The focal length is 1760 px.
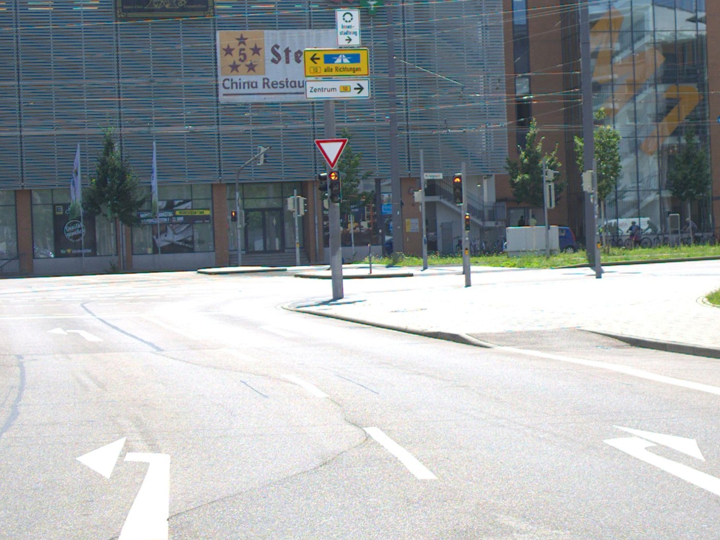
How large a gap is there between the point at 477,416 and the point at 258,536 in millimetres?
6286

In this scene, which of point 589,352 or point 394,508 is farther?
point 589,352

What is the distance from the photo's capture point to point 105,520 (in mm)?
9819

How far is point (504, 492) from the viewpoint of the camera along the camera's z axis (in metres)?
10.5

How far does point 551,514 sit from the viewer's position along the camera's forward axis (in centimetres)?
966

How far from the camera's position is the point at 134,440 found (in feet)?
44.9

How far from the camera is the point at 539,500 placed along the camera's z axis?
10.1 m

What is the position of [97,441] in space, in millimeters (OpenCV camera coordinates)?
(-2023, 1312, 13678)

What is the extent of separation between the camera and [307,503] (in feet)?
33.8

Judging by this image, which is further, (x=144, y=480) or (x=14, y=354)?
(x=14, y=354)

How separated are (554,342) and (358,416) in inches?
415

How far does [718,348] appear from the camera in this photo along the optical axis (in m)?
22.3

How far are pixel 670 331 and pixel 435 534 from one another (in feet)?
55.7

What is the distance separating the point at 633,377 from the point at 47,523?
10722 mm

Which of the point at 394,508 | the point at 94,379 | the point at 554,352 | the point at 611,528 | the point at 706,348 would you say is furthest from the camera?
the point at 554,352

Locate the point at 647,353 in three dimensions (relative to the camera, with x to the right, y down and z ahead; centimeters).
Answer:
(383, 110, 2345)

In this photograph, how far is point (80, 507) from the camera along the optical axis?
10.3 m

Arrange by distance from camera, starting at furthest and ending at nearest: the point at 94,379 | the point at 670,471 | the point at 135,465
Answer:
the point at 94,379 → the point at 135,465 → the point at 670,471

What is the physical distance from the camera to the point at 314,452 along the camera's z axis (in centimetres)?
1280

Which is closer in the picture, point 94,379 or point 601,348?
point 94,379

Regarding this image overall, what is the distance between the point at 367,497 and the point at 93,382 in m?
9.80

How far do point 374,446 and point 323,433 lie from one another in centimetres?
95

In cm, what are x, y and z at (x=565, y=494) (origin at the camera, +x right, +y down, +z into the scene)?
(122, 132, 1040)
